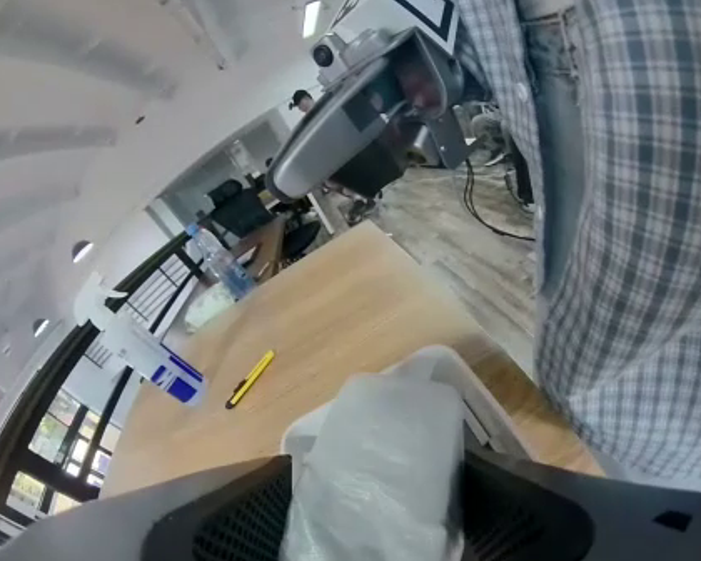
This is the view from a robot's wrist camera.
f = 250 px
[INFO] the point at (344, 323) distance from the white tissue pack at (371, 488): 0.28 m
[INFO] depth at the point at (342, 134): 0.15 m
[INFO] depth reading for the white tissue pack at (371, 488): 0.06 m
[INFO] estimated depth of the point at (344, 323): 0.34 m
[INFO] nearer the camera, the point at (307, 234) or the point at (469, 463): the point at (469, 463)
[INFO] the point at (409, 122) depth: 0.19 m
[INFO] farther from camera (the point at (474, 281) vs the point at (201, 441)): the point at (474, 281)
